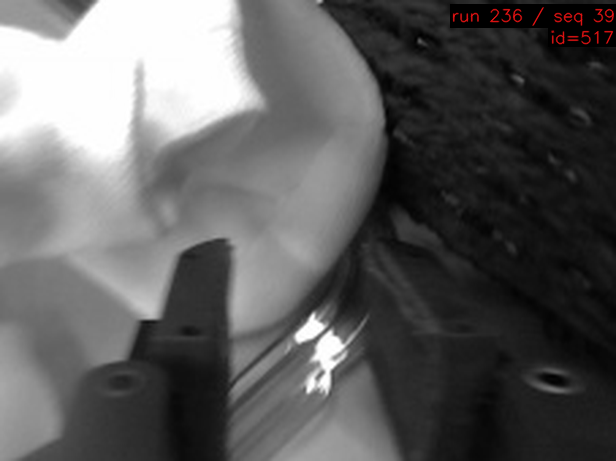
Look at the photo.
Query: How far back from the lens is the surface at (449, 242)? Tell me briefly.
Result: Close to 5.1 inches.
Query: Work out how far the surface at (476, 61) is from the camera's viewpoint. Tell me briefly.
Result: About 3.7 inches from the camera.
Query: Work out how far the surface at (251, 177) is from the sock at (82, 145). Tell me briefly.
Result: I get 1.7 inches.
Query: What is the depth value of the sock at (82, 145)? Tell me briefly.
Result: It's roughly 2.5 inches from the lens.
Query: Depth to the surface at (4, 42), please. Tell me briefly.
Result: It's 2.6 inches away.
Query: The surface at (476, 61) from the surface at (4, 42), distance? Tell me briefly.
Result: Estimated: 2.7 inches.
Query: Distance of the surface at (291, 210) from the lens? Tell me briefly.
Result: 4.1 inches or so.
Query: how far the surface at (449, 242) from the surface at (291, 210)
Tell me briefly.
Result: Close to 1.6 inches.
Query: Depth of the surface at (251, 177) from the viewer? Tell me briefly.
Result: 4.1 inches or so.
